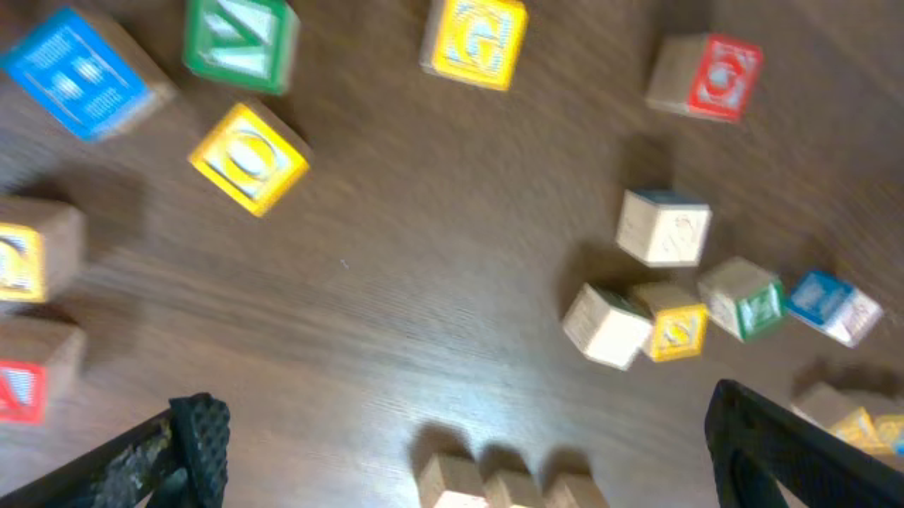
- the yellow cube near x=249, y=155 in-plane gripper correction: Left 7.5cm / up 3.0cm
- the yellow cube near x=249, y=155 depth value: 17.0cm
- the yellow block near x=23, y=281 L-R distance from jaws: Left 16.0cm
- the blue-faced cube near x=827, y=302 left/right of gripper: Right
- camera range to the yellow block near x=23, y=281: 17.0cm
- fingers to the blue-faced cube near x=827, y=302 forward along the approach axis: 17.0cm
